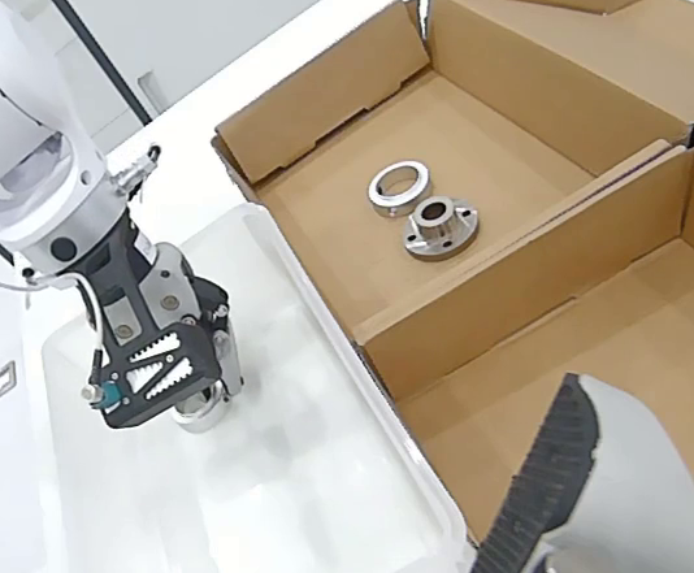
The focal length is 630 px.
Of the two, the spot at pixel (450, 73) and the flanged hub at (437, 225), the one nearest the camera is the flanged hub at (437, 225).
